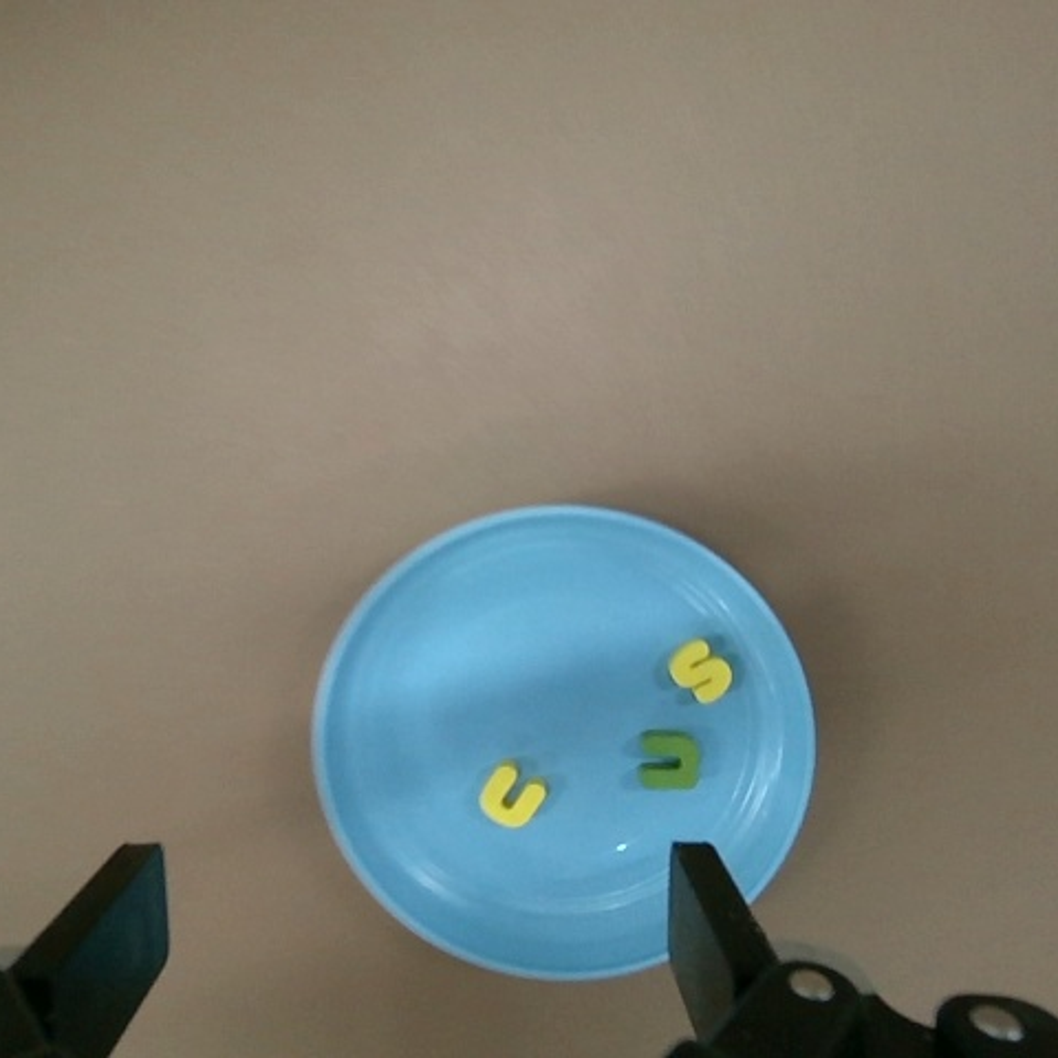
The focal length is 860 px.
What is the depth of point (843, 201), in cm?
32.4
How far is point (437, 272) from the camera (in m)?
0.34
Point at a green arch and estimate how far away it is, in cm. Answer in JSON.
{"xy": [666, 761], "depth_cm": 35.6}
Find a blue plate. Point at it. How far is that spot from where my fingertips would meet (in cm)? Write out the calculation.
Where the fingertips would meet: at (420, 861), depth ≈ 16.4 cm
Blue plate: at (512, 640), depth ≈ 35.3 cm
Ahead = object depth - fingertip depth = 35.3 - 16.4 = 18.9 cm
Right of the fingertips ≈ 2.6 cm
Down from the fingertips ≈ -2.0 cm
Distance = √(ahead² + right² + down²) = √(18.9² + 2.6² + (-2.0)²) = 19.2 cm
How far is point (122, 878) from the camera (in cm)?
13.4
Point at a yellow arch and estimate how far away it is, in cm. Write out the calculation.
Location: (510, 805)
Edges: (488, 781), (536, 813)
Size in the image = √((536 - 488)² + (813 - 781)²) = 58 px
Actual size ≈ 2.4 cm
Depth = focal length × actual size / size in the image = 860 × 2.4 / 58 = 35.6 cm
